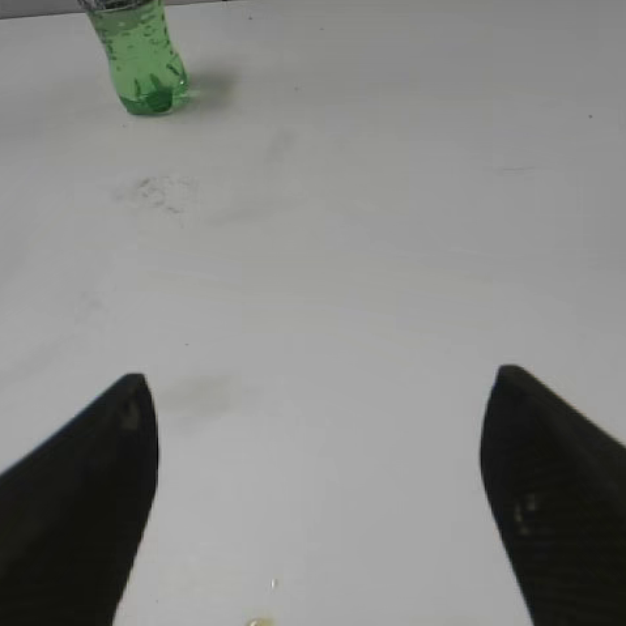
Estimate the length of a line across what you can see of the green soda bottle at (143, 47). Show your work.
Real size ~ 5.1 cm
Edge pixels: (108, 61), (169, 37)
Size in the image = sqrt((169 - 108)**2 + (61 - 37)**2) = 66 px
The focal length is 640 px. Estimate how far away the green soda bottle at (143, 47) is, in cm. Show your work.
Depth = focal length * real size / size in the image = 640 * 5.1 / 66 = 49.5 cm
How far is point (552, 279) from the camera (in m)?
0.417
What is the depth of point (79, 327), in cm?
41.8
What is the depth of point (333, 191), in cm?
47.5
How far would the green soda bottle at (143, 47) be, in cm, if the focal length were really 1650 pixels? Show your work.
Depth = focal length * real size / size in the image = 1650 * 5.1 / 66 = 127.5 cm
